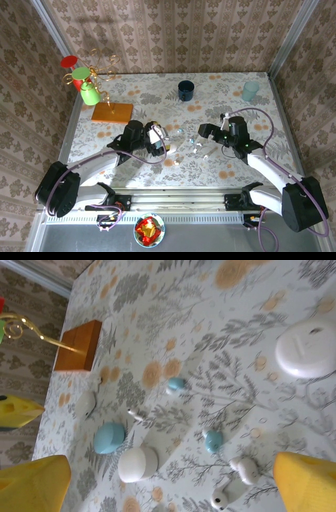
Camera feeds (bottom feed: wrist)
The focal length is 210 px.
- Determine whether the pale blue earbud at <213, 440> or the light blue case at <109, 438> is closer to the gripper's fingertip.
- It's the pale blue earbud.
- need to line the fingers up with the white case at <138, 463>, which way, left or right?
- My answer: left.
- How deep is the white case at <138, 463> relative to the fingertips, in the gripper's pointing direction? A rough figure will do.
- Looks like 5 in.
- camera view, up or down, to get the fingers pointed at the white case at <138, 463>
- Go down to aim at the white case at <138, 463>.
